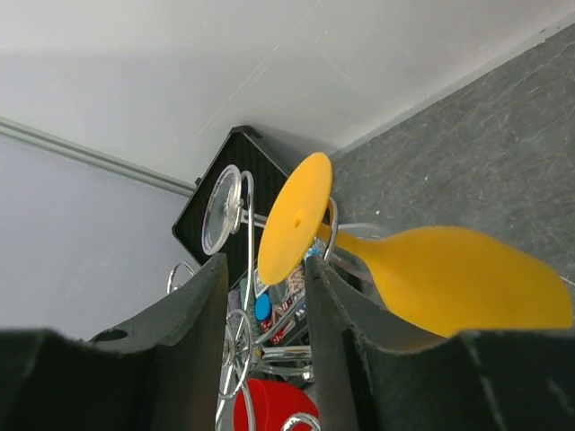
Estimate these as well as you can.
closest between the surface at x=202, y=296 and the surface at x=472, y=241	the surface at x=202, y=296
deeper of the surface at x=131, y=44 and the surface at x=372, y=339	the surface at x=131, y=44
excess range of the surface at x=262, y=321 relative to the surface at x=194, y=54	12.0 cm
